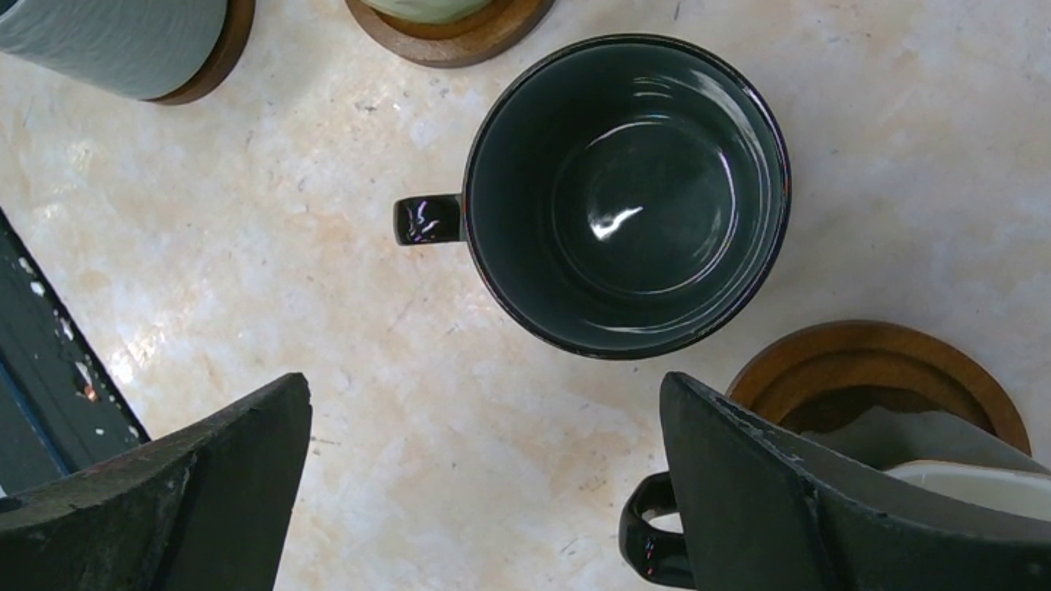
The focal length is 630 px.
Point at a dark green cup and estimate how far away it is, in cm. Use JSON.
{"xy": [617, 210], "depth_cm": 25.5}
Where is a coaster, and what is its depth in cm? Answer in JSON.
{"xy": [846, 367], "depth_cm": 23.8}
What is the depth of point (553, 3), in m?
0.267
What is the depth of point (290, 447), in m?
0.131
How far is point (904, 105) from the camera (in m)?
0.232
